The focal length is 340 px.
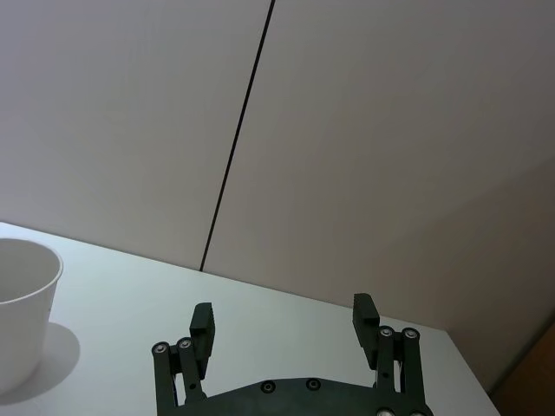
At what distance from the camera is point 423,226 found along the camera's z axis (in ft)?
1.536

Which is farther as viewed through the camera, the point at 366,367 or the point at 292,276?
the point at 292,276

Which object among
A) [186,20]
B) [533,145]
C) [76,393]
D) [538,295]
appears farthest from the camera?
[538,295]

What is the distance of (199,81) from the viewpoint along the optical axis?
1.307 feet

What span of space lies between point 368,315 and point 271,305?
0.356 metres

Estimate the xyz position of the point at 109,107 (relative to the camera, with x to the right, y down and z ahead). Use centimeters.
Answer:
(-20.3, -12.3, 41.3)

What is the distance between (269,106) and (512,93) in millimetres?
284

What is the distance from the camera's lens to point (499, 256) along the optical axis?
1.586ft

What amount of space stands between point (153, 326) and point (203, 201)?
0.547ft

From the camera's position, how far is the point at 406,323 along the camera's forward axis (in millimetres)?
537

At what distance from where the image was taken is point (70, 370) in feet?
1.069

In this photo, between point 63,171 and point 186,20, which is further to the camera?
point 63,171

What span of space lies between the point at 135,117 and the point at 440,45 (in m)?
0.364

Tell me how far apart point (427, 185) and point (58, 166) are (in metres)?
0.484

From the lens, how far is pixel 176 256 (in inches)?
19.54

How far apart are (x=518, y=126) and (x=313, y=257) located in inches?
12.03

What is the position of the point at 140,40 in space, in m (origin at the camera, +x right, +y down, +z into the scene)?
(-0.153, -0.190, 0.382)

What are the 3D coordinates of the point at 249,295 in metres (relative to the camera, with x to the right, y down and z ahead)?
(-0.039, 0.127, 0.494)

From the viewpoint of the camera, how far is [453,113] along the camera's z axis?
15.97 inches

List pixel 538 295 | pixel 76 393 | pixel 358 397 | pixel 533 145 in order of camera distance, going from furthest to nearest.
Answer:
pixel 538 295 > pixel 533 145 > pixel 76 393 > pixel 358 397

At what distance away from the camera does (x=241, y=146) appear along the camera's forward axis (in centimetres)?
42.9

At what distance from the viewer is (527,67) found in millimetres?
382

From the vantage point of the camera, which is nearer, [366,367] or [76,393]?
[76,393]
